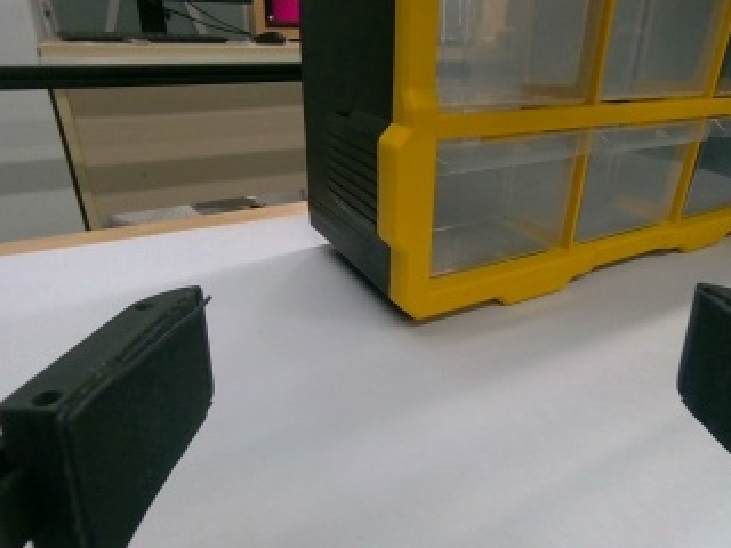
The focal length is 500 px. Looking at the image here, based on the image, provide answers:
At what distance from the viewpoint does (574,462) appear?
7.73 inches

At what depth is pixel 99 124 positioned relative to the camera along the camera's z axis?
4.067 feet

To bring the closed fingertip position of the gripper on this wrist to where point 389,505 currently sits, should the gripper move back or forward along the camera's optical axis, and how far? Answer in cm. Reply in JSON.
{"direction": "forward", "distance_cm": 6.8}

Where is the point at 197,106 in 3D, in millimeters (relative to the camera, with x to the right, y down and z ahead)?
(-442, -444, 1331)

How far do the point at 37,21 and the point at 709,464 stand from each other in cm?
146.4

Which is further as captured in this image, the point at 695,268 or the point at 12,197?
the point at 12,197

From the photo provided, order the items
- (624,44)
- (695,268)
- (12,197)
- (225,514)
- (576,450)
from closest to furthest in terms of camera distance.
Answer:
(225,514) < (576,450) < (624,44) < (695,268) < (12,197)

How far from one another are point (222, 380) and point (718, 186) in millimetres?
418

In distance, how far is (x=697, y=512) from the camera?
0.173m

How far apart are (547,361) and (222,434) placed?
0.165 meters

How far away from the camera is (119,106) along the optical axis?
4.083ft

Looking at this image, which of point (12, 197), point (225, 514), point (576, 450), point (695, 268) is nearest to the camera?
point (225, 514)

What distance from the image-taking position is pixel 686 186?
36.9 cm

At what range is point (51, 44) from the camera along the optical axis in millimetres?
1117

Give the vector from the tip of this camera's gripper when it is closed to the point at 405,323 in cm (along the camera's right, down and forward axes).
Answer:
(0.9, 2.2, 18.4)

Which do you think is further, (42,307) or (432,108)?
(42,307)

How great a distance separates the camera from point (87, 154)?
4.116 feet

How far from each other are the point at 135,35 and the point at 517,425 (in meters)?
1.672

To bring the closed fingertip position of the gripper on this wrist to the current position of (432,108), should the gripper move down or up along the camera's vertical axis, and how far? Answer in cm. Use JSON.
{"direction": "up", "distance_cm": 8.7}

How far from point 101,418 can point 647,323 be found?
306 mm

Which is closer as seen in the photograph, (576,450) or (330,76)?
(576,450)

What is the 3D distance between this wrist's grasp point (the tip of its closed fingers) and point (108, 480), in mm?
71

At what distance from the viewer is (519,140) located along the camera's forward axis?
0.888 feet

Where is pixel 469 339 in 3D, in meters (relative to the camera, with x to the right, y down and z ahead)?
(0.059, 0.037, 0.279)

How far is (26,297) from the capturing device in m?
0.328

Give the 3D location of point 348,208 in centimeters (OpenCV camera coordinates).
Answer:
(-1.0, -4.1, 31.6)

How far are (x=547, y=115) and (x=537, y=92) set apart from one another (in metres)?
0.014
